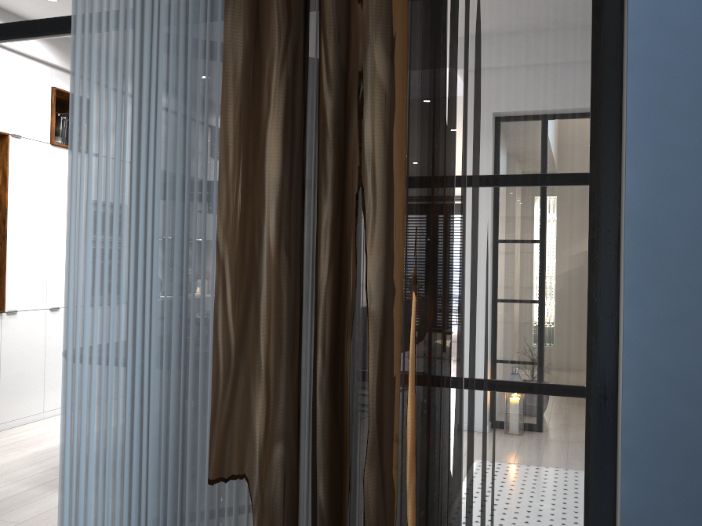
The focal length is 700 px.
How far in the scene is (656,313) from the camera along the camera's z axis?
1.73m

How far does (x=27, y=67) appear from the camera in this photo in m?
5.76

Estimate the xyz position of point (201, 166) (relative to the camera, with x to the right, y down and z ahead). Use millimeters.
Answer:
(-368, -238, 1716)

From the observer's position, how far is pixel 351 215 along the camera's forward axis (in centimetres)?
150

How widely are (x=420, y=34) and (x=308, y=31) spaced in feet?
0.82

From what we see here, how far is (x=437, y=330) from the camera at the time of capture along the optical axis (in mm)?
1535

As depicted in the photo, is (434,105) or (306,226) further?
(306,226)

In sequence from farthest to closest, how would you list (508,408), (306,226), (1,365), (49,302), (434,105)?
1. (49,302)
2. (1,365)
3. (508,408)
4. (306,226)
5. (434,105)

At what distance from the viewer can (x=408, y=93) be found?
5.13 feet

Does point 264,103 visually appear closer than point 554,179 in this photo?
Yes

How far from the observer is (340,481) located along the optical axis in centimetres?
152

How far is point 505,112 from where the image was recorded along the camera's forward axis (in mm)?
1739

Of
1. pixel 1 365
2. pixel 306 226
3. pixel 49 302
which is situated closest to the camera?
pixel 306 226

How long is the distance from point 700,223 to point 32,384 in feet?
18.4

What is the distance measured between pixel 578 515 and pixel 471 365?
509 millimetres

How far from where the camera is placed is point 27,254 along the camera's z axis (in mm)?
5816

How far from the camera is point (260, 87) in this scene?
1530 millimetres

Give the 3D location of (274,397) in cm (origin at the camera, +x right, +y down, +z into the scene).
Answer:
(-17, 30, 153)

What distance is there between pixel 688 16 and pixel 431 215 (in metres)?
0.84

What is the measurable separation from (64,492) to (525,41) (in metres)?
1.65

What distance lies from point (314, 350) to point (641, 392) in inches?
33.3

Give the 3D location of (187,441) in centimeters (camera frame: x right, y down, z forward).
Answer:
(-40, 44, 170)

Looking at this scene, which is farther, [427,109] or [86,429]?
[86,429]
